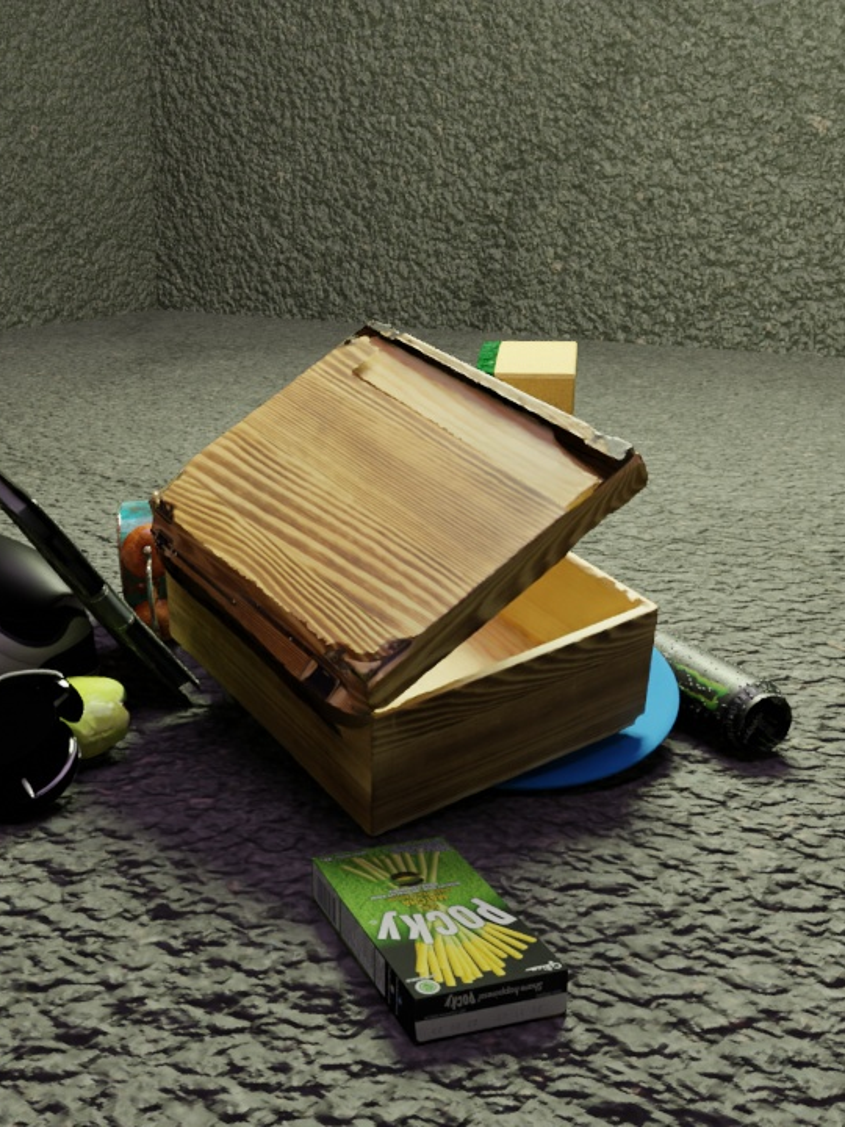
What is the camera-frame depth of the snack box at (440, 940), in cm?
75.3
